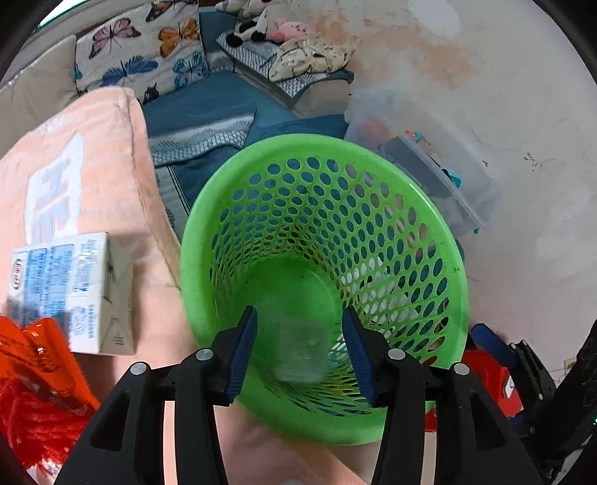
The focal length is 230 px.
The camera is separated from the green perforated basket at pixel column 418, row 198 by 23.2 cm.
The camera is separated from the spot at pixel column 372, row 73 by 61.1 cm.
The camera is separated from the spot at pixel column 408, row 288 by 26.8 cm.
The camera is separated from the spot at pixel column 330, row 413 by 13.1 cm.
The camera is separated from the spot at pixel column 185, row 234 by 12.9 cm.
